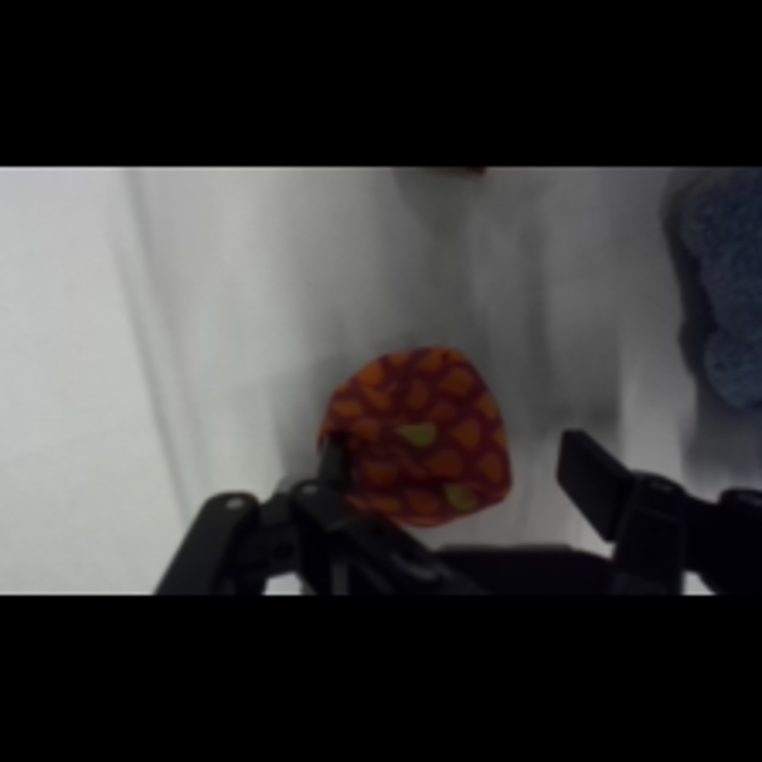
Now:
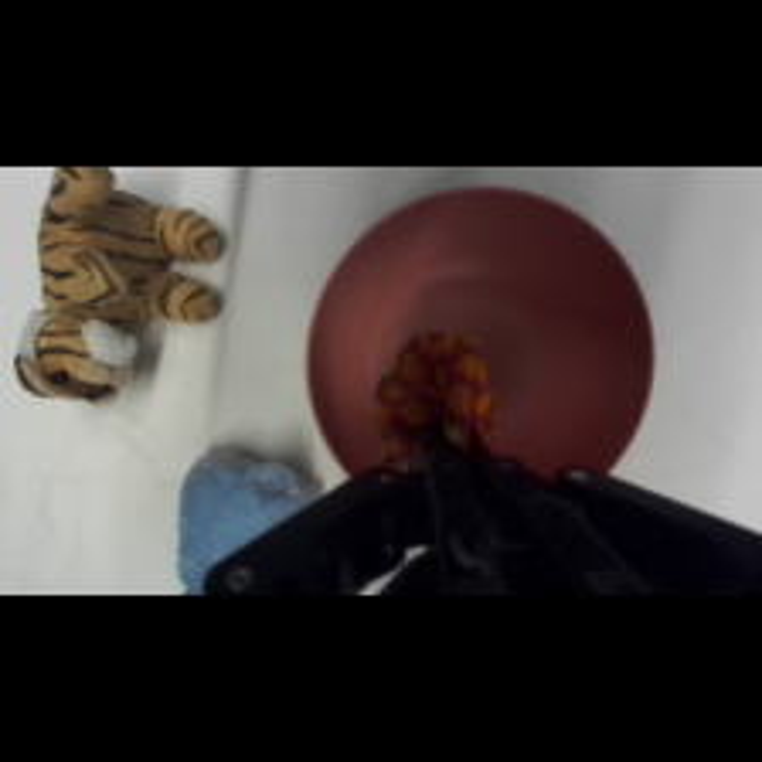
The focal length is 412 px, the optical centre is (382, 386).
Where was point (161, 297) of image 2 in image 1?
out of view
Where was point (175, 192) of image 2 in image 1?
out of view
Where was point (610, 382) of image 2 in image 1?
out of view
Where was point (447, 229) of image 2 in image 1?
out of view
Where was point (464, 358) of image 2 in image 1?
moved
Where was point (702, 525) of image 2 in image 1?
on the gripper
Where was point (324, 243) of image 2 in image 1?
out of view
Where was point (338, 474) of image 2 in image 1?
out of view
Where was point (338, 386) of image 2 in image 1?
out of view
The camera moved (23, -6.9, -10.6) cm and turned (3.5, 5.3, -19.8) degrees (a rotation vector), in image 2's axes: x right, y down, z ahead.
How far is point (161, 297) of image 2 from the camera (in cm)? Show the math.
Match in image 1: out of view, so can't triangulate
Depth by eye ≈ 24.8 cm
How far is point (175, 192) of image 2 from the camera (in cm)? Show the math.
Match in image 1: out of view, so can't triangulate
Depth by eye ≈ 26.4 cm
